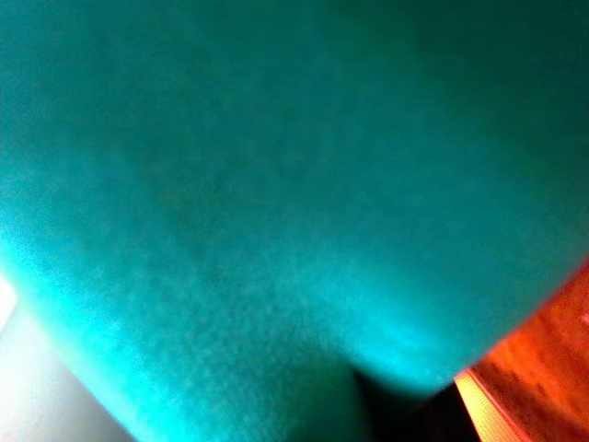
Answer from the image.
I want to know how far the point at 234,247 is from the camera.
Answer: 5.4 cm
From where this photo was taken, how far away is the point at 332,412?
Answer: 5.6 cm
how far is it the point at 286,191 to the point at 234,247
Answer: 1.1 cm
